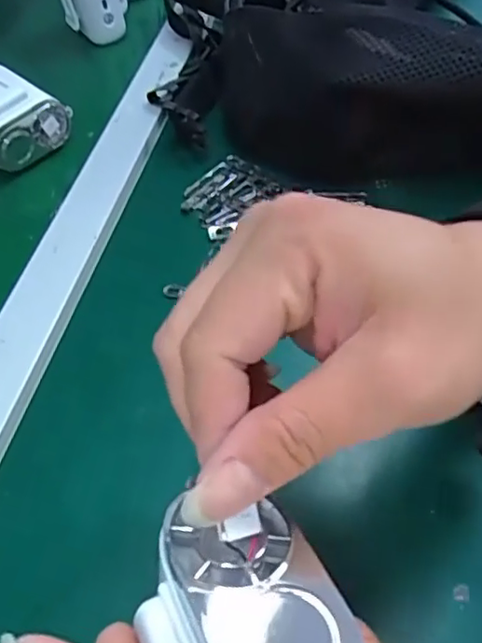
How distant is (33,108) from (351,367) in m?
0.388

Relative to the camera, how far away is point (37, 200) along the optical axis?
1.600ft

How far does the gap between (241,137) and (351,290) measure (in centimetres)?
30.3

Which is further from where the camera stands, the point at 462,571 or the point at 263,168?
the point at 263,168

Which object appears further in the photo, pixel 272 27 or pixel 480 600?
pixel 272 27

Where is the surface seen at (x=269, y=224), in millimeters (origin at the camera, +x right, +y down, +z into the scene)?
(7, -25, 156)

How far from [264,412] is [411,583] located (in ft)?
0.587

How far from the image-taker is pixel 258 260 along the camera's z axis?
15.5 cm

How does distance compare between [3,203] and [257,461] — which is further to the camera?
[3,203]

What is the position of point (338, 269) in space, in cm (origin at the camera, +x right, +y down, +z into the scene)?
(2.5, -1.3, 15.3)

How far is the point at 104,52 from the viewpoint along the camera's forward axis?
0.587m

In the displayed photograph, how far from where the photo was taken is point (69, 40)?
58.1cm

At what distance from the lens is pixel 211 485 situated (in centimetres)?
15.1

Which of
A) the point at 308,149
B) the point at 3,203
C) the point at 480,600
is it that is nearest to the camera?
the point at 480,600

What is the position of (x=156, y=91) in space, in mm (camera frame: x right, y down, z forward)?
(-70, -188, 490)

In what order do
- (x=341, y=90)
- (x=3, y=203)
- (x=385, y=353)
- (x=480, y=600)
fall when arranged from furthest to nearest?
(x=3, y=203)
(x=341, y=90)
(x=480, y=600)
(x=385, y=353)

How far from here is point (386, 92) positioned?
0.359 metres

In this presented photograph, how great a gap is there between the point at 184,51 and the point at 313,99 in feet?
0.683

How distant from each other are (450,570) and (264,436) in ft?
0.604

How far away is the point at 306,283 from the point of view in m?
0.154

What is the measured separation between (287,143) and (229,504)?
1.011 ft

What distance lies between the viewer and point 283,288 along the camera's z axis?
6.03 inches

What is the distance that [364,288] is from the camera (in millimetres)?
152
